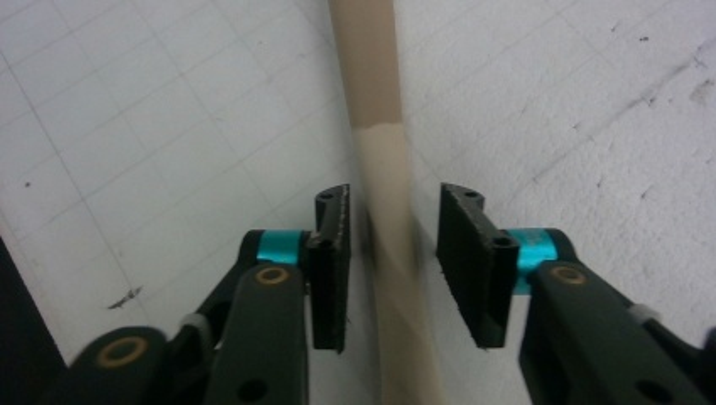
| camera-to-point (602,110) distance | 11.8 cm |
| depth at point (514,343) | 10.3 cm |
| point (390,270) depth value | 9.2 cm |
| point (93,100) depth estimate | 12.4 cm |
